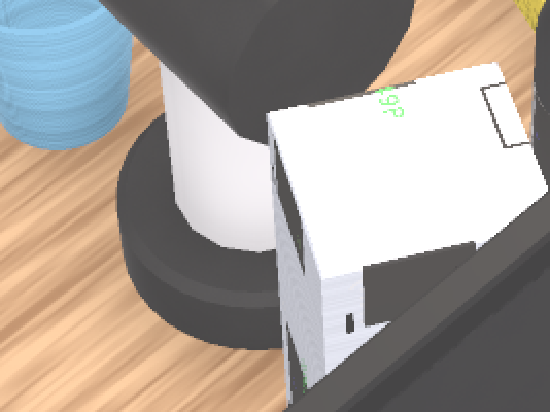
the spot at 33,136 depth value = 41.8 inches
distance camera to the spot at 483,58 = 42.8 inches
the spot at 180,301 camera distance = 39.1 inches
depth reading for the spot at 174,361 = 39.6 inches
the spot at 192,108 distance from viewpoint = 36.9 inches
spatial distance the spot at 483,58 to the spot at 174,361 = 7.3 inches
